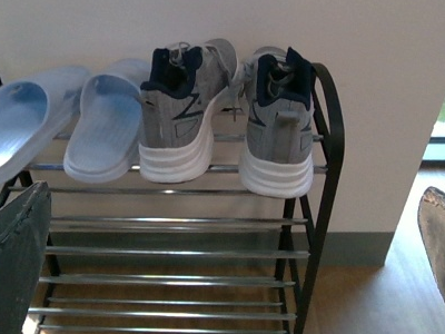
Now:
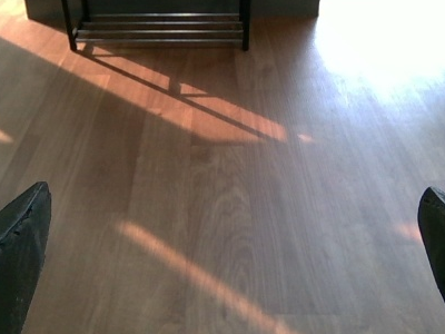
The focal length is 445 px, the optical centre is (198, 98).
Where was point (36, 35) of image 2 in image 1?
hidden
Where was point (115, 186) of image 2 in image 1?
hidden
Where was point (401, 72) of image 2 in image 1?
hidden
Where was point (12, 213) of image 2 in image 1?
on the gripper
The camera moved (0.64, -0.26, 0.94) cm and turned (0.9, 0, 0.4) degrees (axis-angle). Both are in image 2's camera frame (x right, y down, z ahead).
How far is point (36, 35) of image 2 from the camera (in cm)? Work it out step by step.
Same point in image 1: hidden, so can't triangulate
Estimated depth ≈ 130.6 cm
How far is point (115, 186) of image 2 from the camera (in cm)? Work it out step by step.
Same point in image 1: hidden, so can't triangulate
Estimated depth ≈ 80.8 cm
